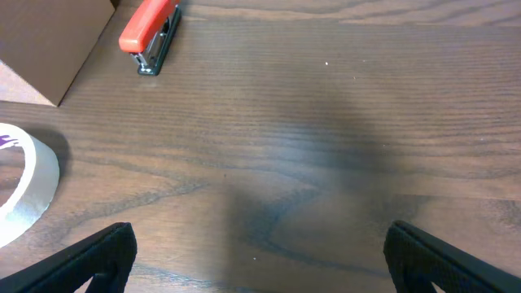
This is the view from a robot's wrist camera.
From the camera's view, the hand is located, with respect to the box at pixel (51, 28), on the right.
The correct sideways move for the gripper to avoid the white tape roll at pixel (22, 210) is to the right.
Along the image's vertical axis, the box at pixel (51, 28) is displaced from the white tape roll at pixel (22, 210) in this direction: up.
